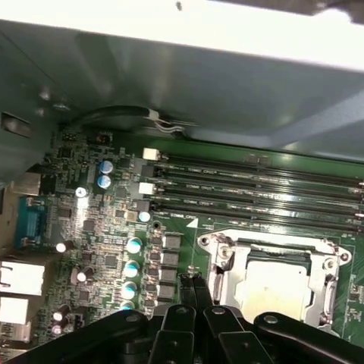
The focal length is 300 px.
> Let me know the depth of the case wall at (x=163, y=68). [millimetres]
98
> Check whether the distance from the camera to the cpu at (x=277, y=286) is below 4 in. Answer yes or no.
No
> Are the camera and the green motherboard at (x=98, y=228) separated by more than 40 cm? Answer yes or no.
No
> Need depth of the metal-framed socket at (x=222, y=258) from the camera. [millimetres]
193
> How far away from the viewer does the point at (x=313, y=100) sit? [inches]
4.4
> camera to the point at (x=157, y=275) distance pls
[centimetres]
19.4
